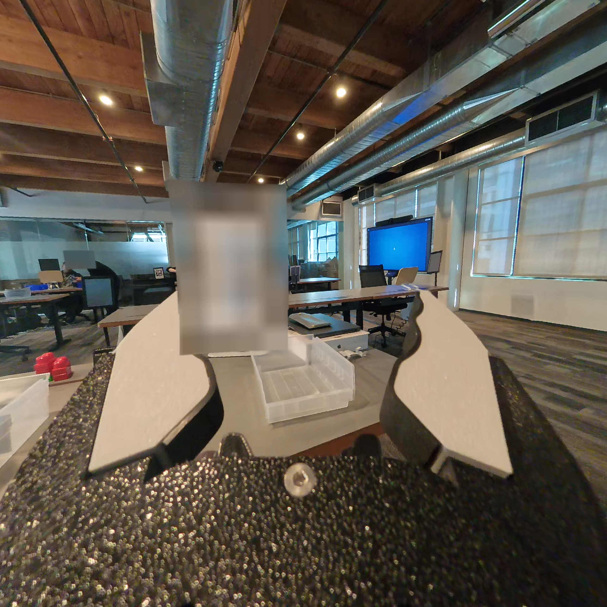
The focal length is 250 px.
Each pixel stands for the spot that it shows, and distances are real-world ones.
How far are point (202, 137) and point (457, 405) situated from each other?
11.959ft

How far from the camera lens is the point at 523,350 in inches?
121.66

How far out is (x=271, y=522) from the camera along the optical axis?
0.043 meters

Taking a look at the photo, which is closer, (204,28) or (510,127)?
(204,28)

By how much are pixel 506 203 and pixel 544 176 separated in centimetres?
59.0

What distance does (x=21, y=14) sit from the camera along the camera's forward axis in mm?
2321

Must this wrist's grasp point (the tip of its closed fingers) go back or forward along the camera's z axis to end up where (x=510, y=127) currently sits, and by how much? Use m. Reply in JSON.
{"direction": "forward", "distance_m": 3.971}

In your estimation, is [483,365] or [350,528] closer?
[350,528]

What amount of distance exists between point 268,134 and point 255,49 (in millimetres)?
2679

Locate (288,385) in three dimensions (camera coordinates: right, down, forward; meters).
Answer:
(-0.042, 0.226, 0.706)

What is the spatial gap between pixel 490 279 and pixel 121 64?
6.263m

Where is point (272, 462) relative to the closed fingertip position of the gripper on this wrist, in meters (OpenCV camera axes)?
(-0.006, 0.042, -0.092)

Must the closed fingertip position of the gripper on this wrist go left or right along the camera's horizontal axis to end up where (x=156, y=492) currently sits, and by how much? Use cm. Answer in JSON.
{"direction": "left", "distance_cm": 2.6}

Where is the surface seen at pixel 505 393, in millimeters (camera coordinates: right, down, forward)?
(56, 25, 70)

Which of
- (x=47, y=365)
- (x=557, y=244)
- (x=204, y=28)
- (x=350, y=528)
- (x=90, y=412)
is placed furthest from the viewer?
(x=557, y=244)

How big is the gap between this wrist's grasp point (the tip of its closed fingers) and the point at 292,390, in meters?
0.584

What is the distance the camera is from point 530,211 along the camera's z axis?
168.37 inches

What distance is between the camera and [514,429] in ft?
0.201

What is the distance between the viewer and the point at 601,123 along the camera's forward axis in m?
2.978

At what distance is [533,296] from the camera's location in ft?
14.071

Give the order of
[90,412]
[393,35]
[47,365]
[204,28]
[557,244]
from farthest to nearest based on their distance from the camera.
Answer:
[557,244], [393,35], [204,28], [47,365], [90,412]

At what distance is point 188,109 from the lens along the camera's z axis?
2379mm

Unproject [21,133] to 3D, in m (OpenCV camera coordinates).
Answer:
(-4.469, -2.694, 4.038)

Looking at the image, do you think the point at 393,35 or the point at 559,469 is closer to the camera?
the point at 559,469

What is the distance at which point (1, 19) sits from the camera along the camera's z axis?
2309 millimetres

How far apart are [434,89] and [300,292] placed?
3272 millimetres

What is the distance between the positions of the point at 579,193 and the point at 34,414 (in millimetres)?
5922
